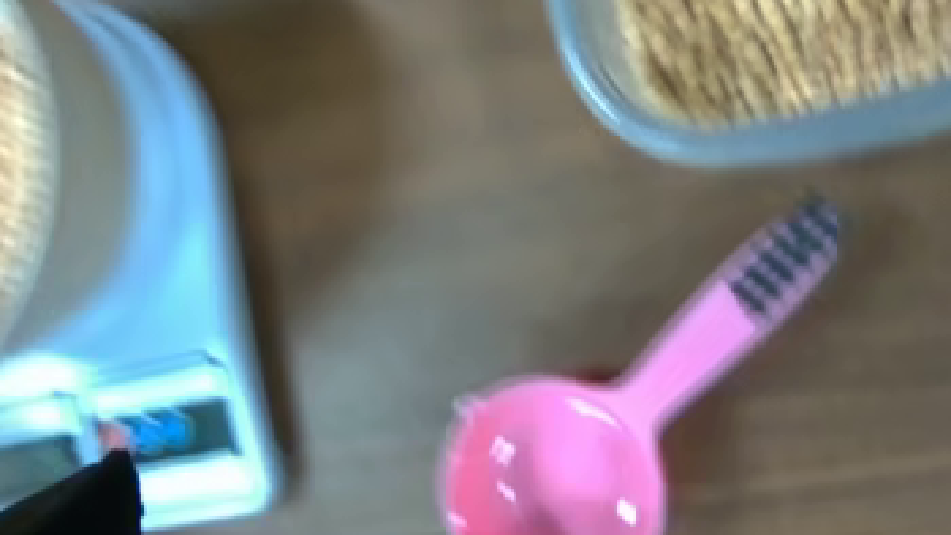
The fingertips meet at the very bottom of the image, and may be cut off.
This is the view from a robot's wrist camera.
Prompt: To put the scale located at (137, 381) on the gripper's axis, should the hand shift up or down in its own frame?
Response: down

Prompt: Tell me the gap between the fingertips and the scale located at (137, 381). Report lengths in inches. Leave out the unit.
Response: 11.9

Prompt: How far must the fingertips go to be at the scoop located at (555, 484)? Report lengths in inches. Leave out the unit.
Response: 8.4

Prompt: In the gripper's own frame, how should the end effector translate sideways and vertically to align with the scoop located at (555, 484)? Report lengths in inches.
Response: left 0.2; down 5.7

